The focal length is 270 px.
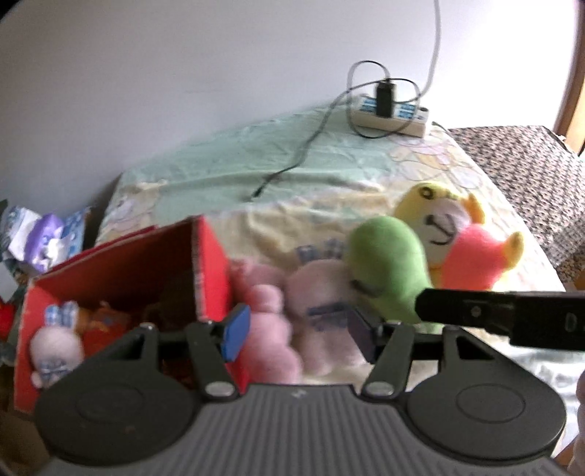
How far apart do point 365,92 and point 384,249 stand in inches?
20.88

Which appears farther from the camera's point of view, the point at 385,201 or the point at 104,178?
the point at 104,178

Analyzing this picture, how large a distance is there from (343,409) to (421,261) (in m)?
0.227

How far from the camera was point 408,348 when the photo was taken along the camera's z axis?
0.082 meters

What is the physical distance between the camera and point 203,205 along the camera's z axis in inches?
17.52

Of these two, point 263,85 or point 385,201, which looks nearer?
point 385,201

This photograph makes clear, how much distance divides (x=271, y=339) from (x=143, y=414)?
0.169 m

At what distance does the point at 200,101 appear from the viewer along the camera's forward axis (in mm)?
529

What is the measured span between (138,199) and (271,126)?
1.104 ft

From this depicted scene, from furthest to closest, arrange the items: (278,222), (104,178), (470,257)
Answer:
(104,178) > (278,222) > (470,257)

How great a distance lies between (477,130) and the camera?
2.392 ft

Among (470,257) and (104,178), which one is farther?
(104,178)

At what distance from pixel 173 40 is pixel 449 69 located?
706 millimetres

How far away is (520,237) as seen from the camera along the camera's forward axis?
0.224m

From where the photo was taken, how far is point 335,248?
0.346m

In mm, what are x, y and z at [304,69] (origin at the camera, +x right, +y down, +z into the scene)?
(4, -396, 532)

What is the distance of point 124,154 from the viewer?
559 millimetres

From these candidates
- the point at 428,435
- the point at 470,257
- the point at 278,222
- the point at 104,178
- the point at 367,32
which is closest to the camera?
the point at 428,435

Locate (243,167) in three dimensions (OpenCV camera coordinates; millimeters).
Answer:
(-113, -144, 498)

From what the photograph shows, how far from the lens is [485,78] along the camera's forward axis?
599 millimetres

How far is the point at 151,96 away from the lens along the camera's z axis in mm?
482

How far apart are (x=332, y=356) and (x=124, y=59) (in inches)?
26.28

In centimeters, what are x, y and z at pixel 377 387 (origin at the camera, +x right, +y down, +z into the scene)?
(1.9, 3.7, 6.2)
